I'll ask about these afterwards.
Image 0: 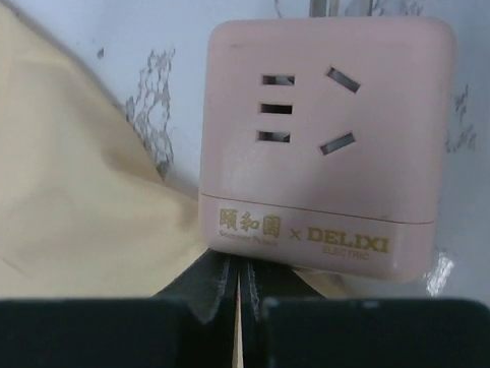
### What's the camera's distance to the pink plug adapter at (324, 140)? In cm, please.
roughly 8.6 centimeters

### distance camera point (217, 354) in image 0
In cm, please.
roughly 5.0 centimeters

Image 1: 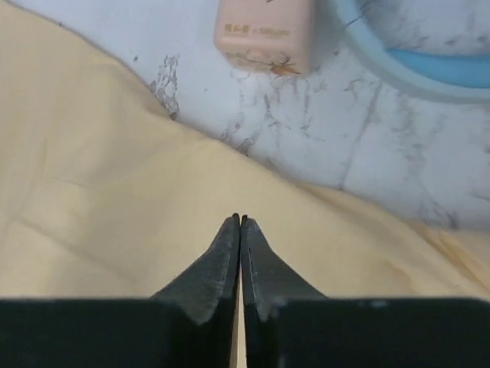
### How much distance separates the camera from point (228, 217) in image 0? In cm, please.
roughly 9.7 centimeters

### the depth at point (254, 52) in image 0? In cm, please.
roughly 9.0 centimeters

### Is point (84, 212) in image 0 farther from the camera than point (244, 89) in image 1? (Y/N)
N

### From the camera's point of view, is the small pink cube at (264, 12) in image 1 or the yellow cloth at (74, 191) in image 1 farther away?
the yellow cloth

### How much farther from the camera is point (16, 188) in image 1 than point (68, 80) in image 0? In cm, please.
15.4 centimeters

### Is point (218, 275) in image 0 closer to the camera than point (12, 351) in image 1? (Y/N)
N

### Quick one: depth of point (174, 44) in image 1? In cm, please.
roughly 30.5 centimeters

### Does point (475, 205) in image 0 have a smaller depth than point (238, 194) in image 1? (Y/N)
Y

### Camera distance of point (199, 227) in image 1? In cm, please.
roughly 29.5 centimeters

